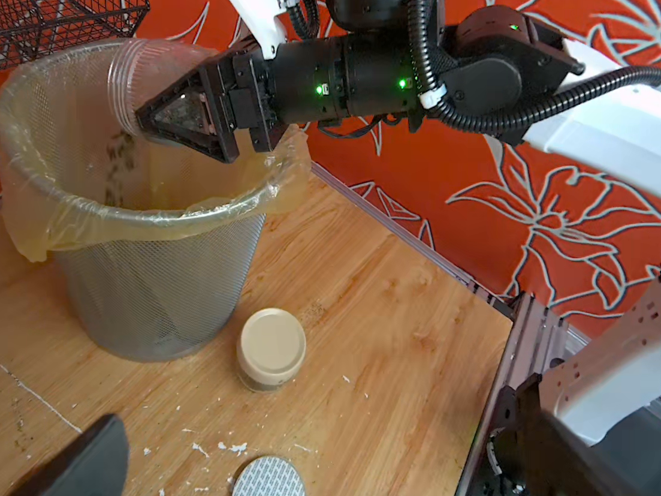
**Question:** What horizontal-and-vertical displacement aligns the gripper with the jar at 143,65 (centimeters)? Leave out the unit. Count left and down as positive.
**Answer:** (19.8, -1.5)

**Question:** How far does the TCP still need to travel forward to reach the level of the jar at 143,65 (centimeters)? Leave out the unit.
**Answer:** 40.3

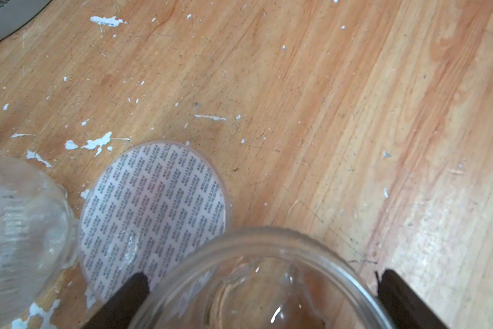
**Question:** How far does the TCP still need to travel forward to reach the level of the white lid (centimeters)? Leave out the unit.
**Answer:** 5.4

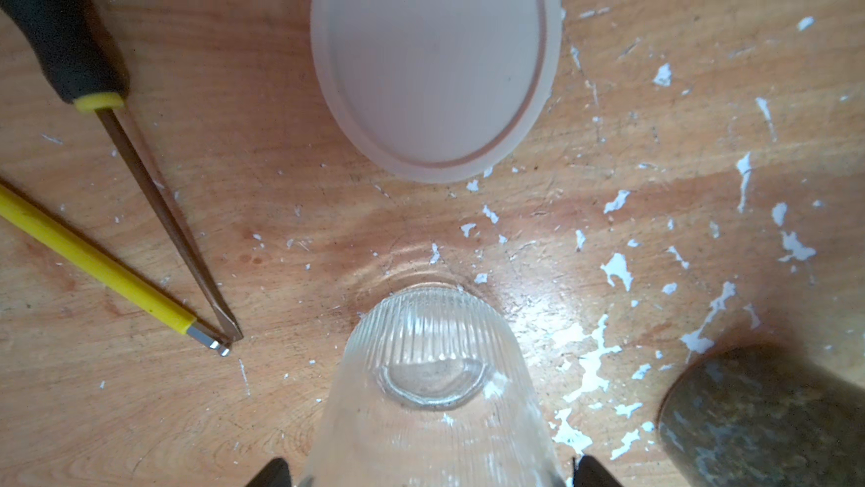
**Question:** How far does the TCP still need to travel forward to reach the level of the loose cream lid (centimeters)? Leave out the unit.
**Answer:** 6.8

